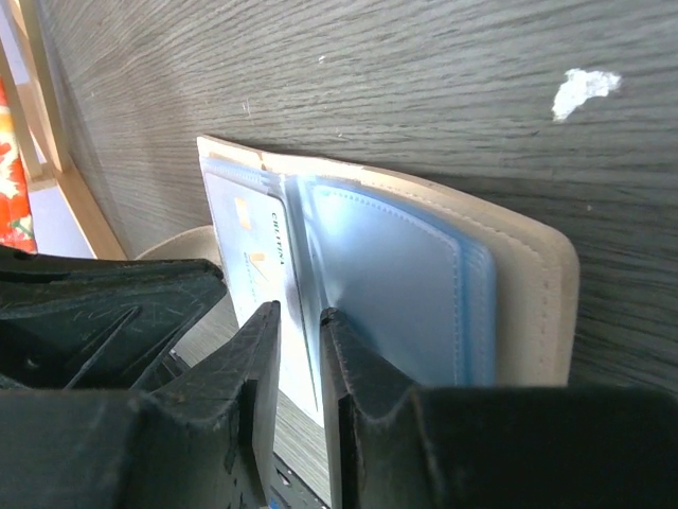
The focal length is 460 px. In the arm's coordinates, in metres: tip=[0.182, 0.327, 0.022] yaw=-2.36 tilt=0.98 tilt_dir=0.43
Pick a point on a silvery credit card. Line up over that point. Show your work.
Silvery credit card: at (246, 211)
Where the gripper would land: (306, 312)
Offset right in the image ≈ -0.031 m
Offset up in the image ≈ 0.024 m
Image right, in the arm's axes = (cos(yaw), sin(yaw)) = (cos(-2.36), sin(-2.36)) = (-0.710, -0.704)
Image up, in the arm's axes = (-sin(yaw), cos(yaw)) = (0.704, -0.710)
Move = offset right × image right + offset up × image up = -0.031 × (-0.710, -0.704) + 0.024 × (0.704, -0.710) = (0.039, 0.005) m
Target = tip + move = (0.182, 0.327) + (0.039, 0.005) = (0.221, 0.332) m
Distance to move = √(0.039² + 0.005²) = 0.039 m
Lined up already (within 0.02 m)? 0.039 ≥ 0.02, so no
